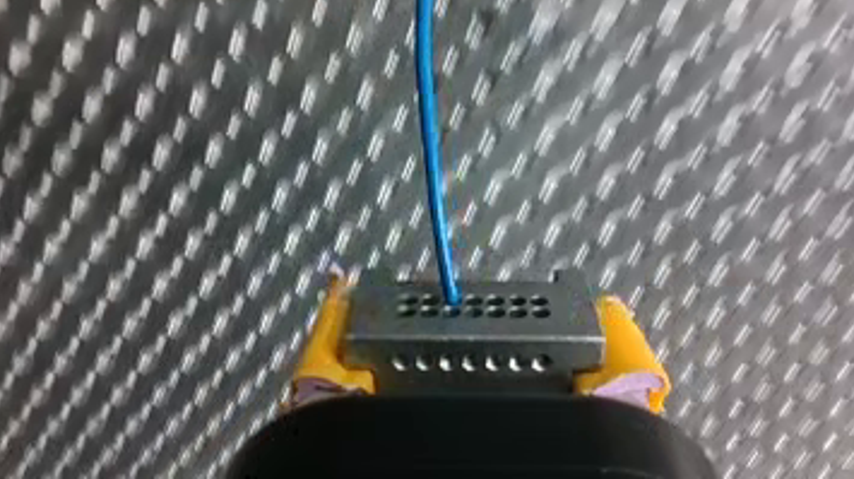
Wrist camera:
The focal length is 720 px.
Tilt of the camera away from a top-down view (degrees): 33
